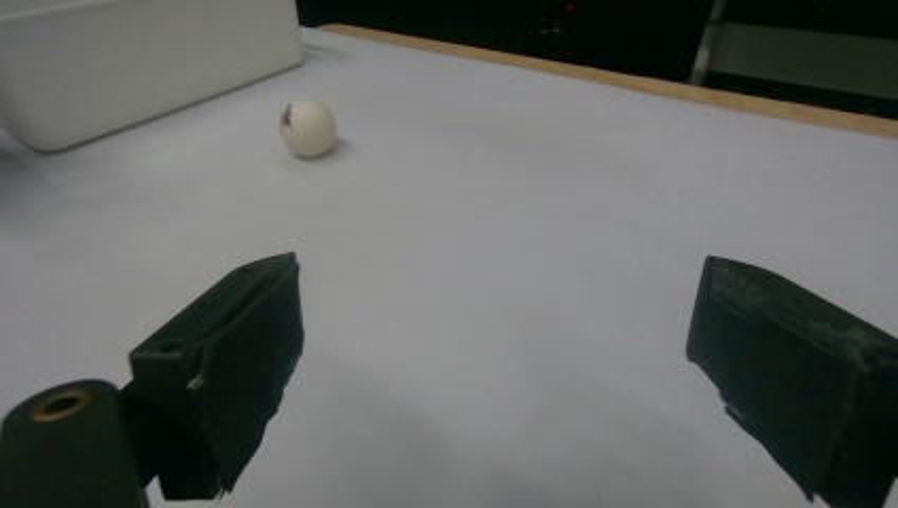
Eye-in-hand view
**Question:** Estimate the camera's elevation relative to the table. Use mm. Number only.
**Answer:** 161

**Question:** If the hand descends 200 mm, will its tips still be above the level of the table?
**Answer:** No

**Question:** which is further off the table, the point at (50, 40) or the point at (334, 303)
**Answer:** point at (50, 40)

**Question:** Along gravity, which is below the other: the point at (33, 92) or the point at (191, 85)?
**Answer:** point at (191, 85)

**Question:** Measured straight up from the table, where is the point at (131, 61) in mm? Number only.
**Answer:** 51

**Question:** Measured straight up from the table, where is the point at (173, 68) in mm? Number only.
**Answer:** 37

